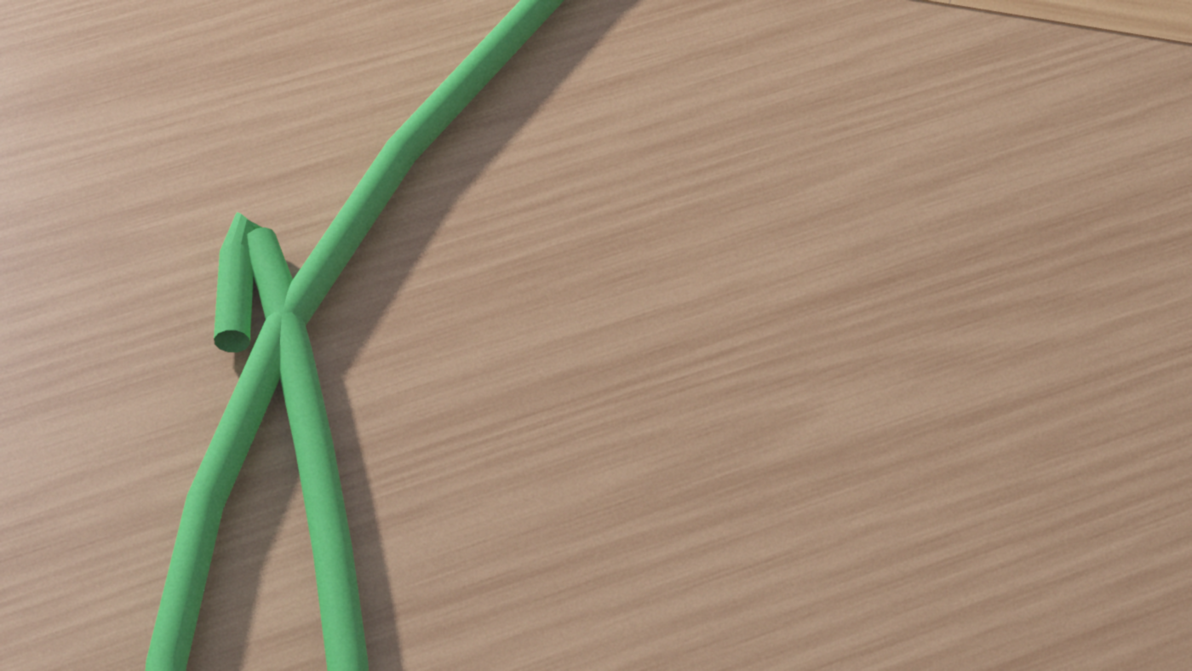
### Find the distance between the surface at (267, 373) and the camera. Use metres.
0.318 m

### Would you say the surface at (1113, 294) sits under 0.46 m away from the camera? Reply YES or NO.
YES

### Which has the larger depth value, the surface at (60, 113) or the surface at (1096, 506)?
The surface at (60, 113)

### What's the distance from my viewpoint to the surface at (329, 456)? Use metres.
0.308 m

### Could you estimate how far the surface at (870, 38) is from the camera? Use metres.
0.368 m

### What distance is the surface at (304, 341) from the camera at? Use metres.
0.322 m

